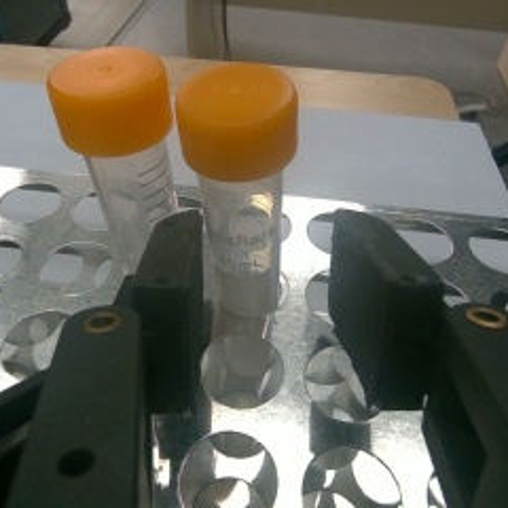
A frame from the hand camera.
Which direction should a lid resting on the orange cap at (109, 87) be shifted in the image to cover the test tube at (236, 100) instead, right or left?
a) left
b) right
b)

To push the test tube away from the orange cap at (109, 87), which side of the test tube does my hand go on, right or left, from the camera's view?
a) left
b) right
a)

